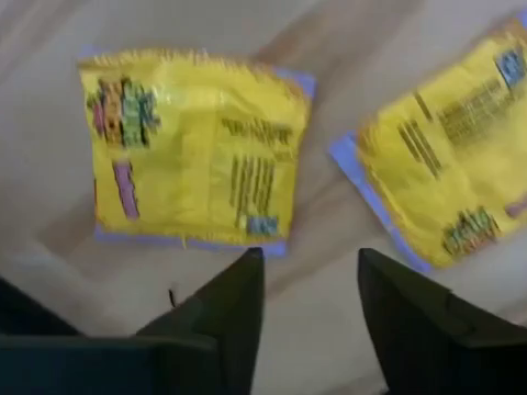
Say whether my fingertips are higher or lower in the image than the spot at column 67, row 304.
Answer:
higher
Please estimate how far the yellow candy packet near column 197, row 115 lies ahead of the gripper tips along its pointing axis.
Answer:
1.1 inches
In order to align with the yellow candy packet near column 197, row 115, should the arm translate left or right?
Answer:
left
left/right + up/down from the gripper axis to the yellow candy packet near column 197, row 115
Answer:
left by 1.5 inches, then up by 1.6 inches
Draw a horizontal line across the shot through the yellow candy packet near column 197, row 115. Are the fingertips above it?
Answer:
no
